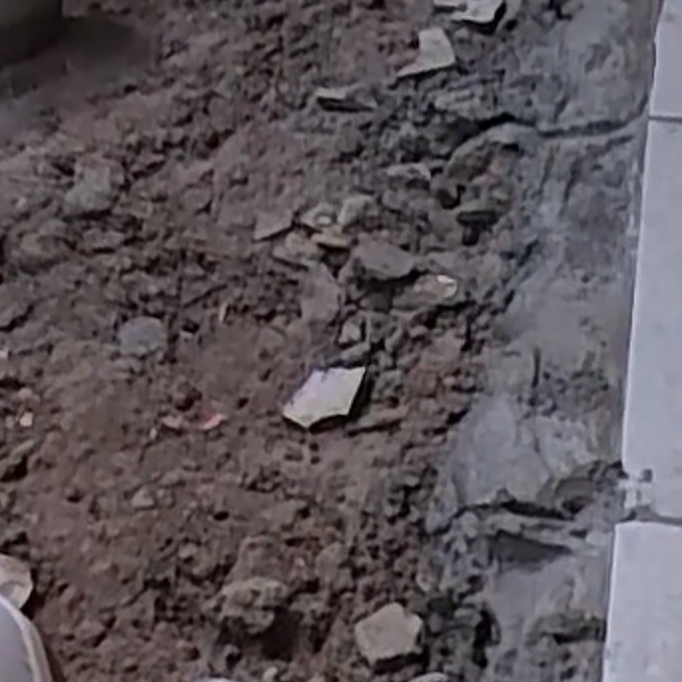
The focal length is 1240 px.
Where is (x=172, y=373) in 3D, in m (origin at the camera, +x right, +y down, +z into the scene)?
(-0.127, 0.025, 0.938)

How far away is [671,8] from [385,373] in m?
0.478

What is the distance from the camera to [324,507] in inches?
32.25

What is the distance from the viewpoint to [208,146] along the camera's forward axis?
1194mm

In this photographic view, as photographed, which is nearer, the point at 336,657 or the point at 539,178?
the point at 336,657

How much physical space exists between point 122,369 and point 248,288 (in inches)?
4.91

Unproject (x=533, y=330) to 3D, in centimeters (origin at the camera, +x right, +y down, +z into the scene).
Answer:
(12.5, -0.7, 80.9)

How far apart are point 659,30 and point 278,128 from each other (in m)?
0.363

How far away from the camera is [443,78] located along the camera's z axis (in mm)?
1158

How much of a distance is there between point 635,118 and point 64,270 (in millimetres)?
481

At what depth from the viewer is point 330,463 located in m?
0.848

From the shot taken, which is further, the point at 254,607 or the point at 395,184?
the point at 395,184

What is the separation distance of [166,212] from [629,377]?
1.676 feet

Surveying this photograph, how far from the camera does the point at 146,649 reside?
74.1cm

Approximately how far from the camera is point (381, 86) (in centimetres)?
117.5

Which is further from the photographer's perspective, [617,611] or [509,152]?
[509,152]

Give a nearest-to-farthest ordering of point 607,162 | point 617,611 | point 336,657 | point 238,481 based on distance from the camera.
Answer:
point 617,611 → point 336,657 → point 238,481 → point 607,162

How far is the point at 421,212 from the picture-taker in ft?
3.347

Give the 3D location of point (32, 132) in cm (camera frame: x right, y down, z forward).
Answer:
(-31.0, -20.9, 123.7)

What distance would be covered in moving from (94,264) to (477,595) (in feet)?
1.633

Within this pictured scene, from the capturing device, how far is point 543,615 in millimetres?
638

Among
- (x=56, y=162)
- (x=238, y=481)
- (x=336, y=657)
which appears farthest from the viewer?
(x=56, y=162)

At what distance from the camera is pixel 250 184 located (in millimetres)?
1105
